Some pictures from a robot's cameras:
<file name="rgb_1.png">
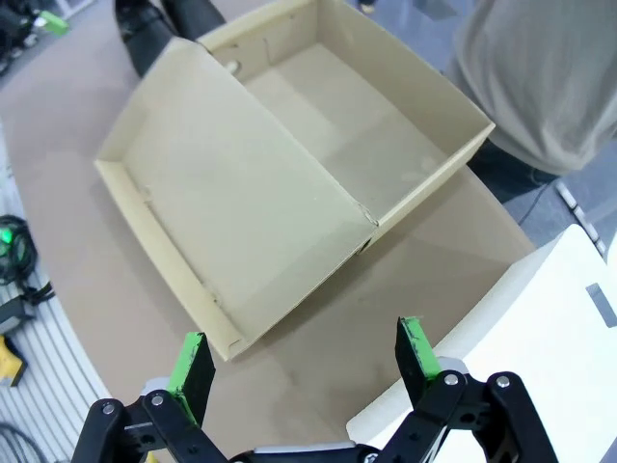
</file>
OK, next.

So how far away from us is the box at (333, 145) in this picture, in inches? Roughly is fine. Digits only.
19
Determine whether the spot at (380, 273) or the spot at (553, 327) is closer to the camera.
spot at (553, 327)
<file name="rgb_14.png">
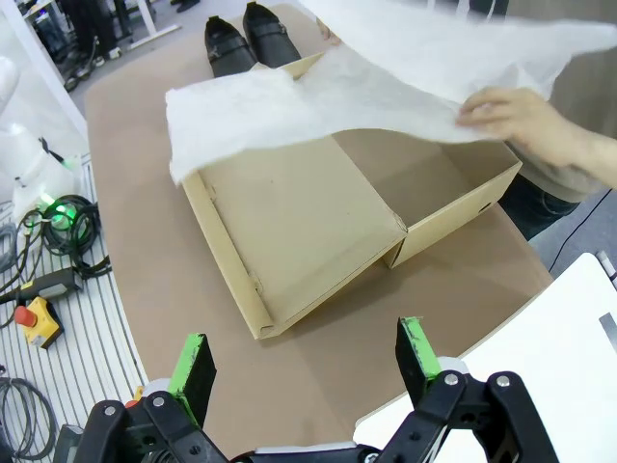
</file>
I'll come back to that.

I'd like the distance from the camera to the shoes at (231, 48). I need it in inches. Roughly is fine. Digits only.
23
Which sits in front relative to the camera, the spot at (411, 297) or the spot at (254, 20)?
spot at (411, 297)
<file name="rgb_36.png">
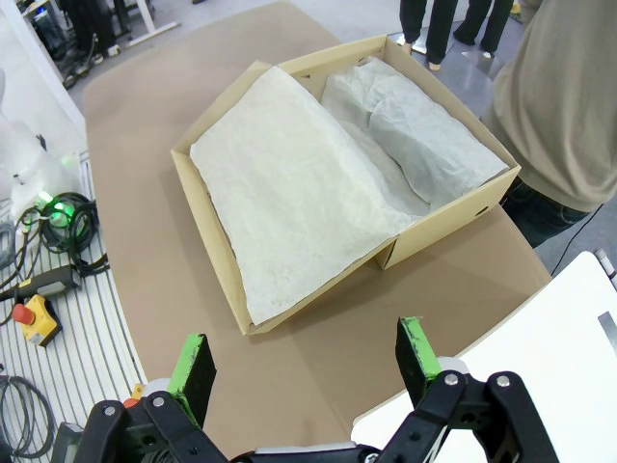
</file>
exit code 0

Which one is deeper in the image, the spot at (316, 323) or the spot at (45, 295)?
spot at (45, 295)
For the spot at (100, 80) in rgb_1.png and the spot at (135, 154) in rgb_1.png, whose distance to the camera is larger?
spot at (100, 80) in rgb_1.png
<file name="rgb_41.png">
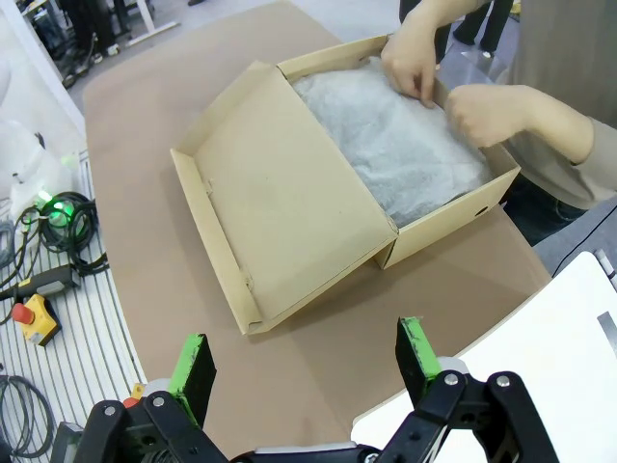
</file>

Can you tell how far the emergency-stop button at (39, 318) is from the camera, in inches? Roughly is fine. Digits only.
21
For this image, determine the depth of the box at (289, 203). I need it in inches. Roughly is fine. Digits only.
17
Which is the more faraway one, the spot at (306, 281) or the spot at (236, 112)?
spot at (236, 112)
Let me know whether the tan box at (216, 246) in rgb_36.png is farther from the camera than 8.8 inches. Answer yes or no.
Yes
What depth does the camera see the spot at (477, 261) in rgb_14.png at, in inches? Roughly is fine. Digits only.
19
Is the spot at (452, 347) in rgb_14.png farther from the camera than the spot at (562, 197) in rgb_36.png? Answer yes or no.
No
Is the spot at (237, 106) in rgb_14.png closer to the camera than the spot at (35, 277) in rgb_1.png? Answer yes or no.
Yes
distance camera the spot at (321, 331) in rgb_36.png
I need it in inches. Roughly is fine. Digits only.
17
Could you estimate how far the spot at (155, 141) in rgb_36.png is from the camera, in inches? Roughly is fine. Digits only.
24
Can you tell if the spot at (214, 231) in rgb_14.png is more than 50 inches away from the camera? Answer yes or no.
No
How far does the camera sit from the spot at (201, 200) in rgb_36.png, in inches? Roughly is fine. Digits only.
20
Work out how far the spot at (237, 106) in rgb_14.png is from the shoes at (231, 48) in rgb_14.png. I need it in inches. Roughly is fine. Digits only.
9
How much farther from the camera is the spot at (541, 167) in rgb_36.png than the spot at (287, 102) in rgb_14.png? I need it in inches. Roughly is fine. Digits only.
3
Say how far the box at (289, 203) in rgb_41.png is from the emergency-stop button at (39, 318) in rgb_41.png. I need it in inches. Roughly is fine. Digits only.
22
